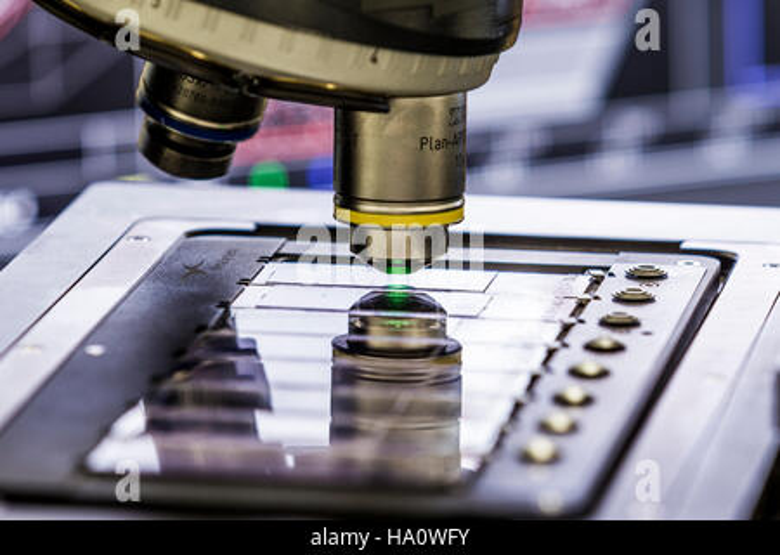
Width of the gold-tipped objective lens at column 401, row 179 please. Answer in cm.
3.3 cm
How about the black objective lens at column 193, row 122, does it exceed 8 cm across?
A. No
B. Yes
A
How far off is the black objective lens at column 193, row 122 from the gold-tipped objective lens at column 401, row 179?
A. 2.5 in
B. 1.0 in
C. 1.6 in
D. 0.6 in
A
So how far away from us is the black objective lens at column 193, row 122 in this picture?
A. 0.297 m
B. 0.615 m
B
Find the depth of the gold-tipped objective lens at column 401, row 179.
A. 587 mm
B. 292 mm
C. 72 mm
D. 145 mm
A
